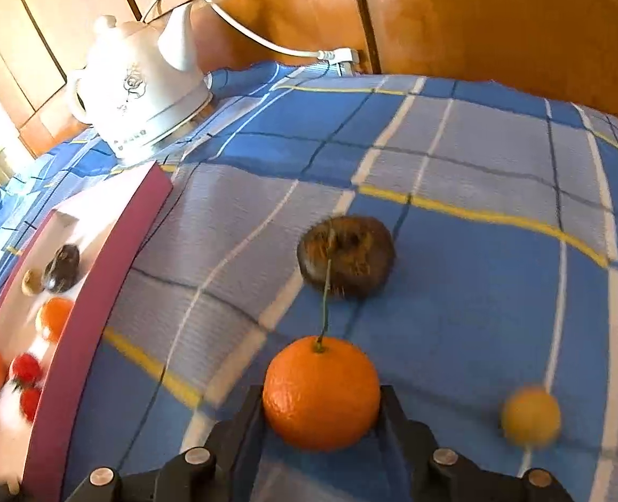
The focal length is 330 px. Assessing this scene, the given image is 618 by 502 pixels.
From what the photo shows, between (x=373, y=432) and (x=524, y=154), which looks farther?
(x=524, y=154)

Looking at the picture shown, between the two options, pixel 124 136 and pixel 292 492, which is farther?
pixel 124 136

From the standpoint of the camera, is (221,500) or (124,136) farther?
(124,136)

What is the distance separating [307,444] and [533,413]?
8.2cm

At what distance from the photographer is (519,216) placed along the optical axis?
163 mm

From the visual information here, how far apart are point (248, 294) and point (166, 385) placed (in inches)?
2.54

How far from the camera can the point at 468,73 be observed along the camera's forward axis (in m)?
0.311

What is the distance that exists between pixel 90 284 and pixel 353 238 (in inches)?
6.41

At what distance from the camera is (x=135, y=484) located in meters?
0.060

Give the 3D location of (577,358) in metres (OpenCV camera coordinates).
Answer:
(0.121, 0.042, 0.105)

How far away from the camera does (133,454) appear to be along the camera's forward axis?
12.4cm

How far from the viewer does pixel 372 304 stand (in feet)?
0.501

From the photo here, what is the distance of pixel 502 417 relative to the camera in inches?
3.82

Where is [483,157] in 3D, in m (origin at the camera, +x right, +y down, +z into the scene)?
(0.122, -0.071, 0.204)

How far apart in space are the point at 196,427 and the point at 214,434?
42 millimetres

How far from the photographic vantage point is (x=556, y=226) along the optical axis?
5.99 inches

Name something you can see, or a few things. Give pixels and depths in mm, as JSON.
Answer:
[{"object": "orange mandarin", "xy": [321, 393], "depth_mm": 90}, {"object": "small yellow fruit", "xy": [530, 417], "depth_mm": 86}, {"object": "dark shrivelled fruit", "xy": [346, 257], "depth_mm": 147}, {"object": "white electric kettle", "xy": [140, 89], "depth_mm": 296}, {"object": "blue checked cloth", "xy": [488, 281], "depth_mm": 143}]

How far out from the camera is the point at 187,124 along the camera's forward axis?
354mm
